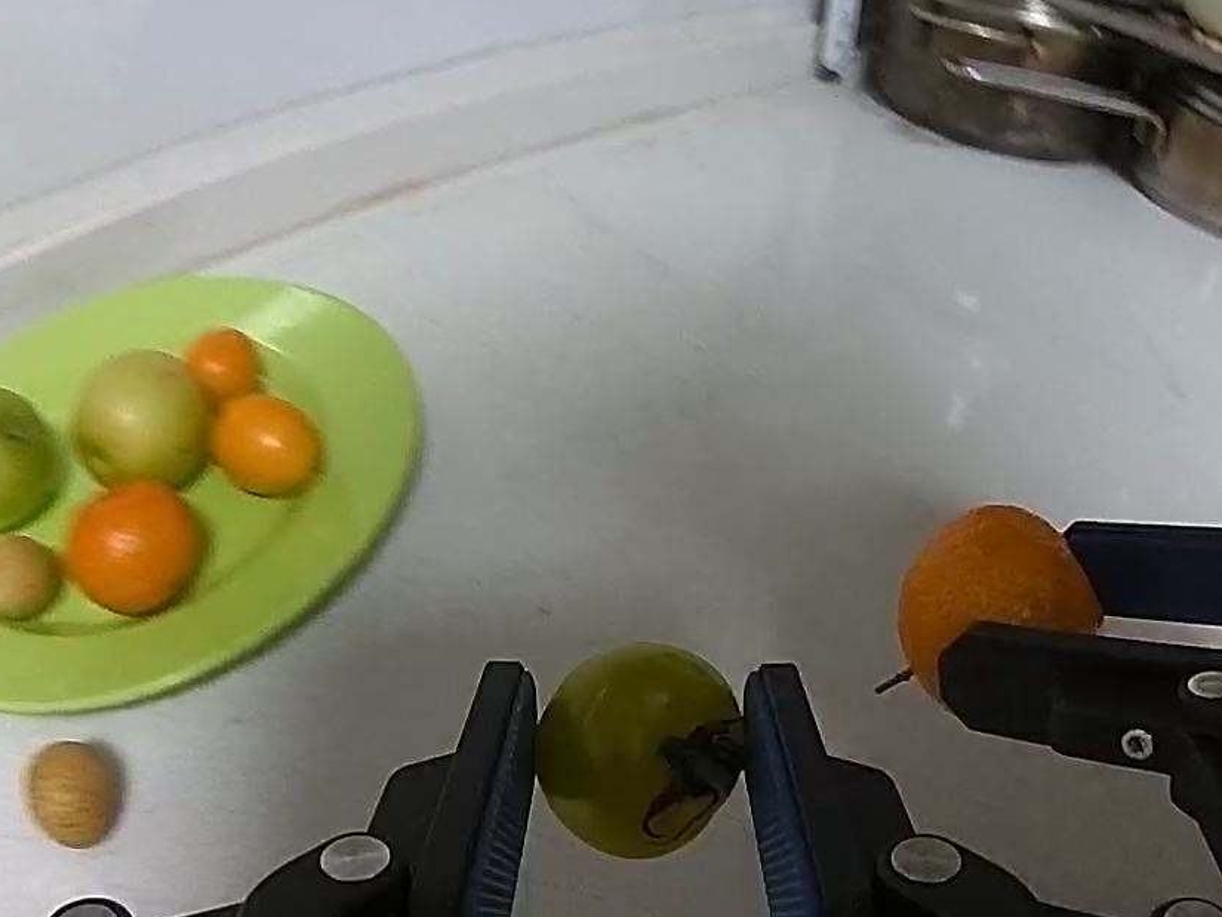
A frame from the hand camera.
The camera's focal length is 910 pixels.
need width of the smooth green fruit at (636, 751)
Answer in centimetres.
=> approximately 2.7 centimetres
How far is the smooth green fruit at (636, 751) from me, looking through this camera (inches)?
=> approximately 4.4 inches
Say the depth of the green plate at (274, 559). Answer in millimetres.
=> approximately 260 millimetres
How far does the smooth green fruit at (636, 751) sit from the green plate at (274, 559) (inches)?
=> approximately 7.3 inches
